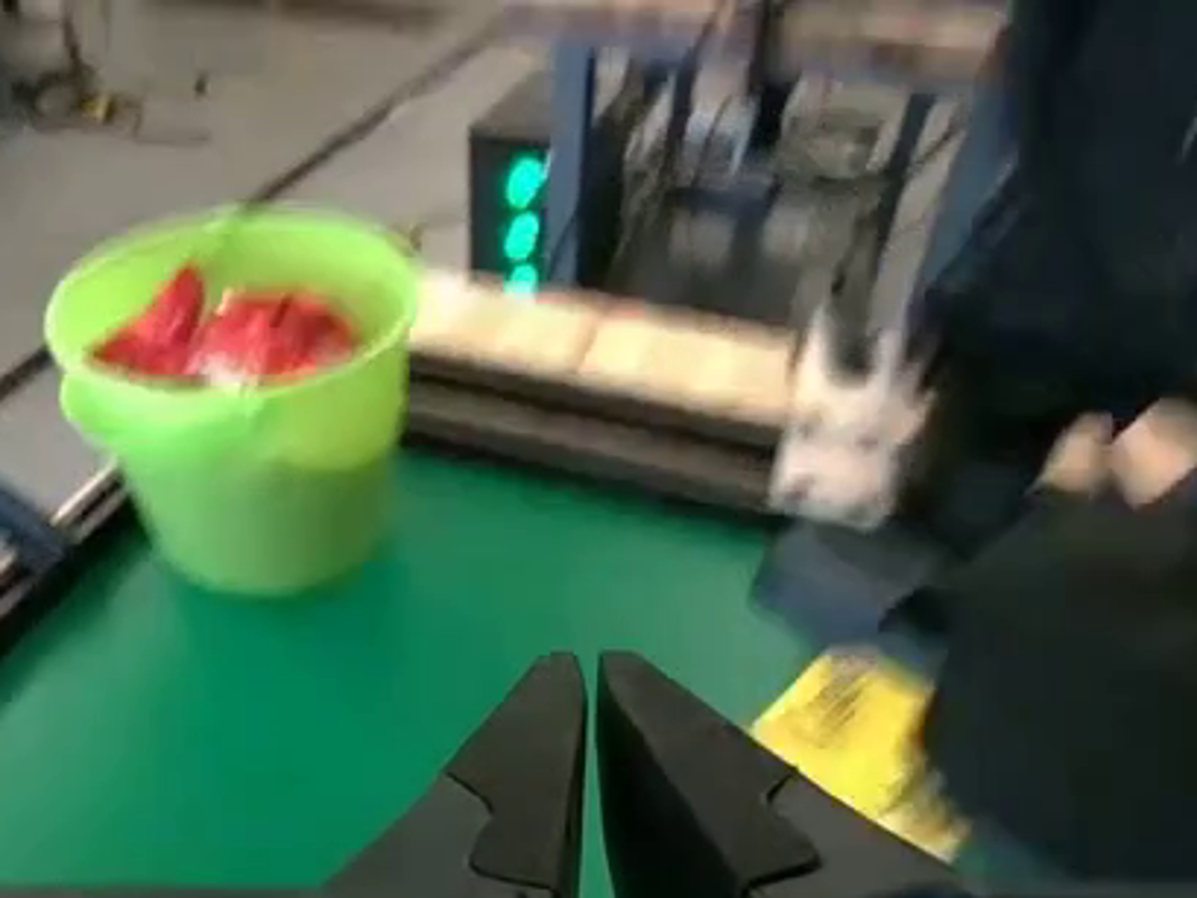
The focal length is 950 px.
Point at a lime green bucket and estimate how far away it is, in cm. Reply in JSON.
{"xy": [253, 466], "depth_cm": 35.2}
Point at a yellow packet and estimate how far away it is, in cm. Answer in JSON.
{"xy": [838, 726], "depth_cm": 35.6}
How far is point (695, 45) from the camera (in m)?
1.27
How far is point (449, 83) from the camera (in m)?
3.54
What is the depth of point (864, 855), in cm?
6.1
